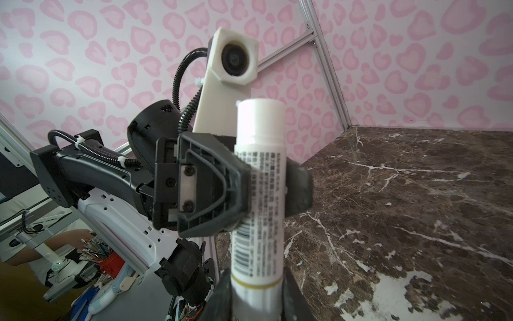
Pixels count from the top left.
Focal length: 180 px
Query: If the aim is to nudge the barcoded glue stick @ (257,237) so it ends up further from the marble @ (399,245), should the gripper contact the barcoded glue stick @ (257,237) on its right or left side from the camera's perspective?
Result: right
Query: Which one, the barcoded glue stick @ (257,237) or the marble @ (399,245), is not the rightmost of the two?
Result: the barcoded glue stick
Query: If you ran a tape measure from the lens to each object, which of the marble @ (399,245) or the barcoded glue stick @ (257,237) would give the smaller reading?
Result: the barcoded glue stick
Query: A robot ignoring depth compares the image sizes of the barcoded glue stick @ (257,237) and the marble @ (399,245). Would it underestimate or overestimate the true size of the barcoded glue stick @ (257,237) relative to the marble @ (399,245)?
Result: overestimate
